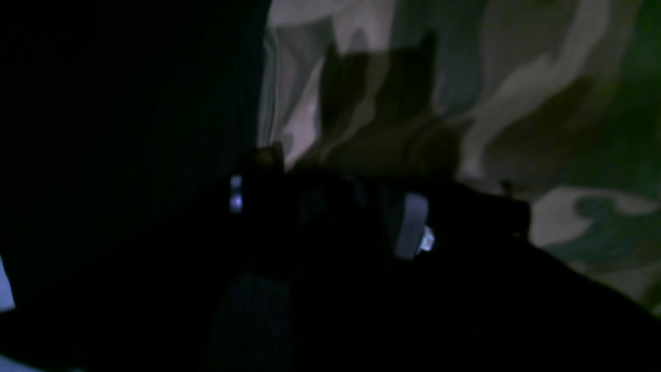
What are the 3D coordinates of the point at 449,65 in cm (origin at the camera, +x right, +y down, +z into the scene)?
(3.4, -3.7, 8.4)

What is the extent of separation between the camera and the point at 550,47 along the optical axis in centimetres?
7.4

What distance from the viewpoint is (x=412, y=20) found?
85mm

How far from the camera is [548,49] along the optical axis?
74mm

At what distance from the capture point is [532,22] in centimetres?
7.5

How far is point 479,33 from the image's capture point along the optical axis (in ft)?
0.262

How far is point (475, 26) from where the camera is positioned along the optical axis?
0.263ft

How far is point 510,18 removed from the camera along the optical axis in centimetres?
7.7

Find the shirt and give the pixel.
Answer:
(517, 103)

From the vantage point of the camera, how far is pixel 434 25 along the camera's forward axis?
0.083m
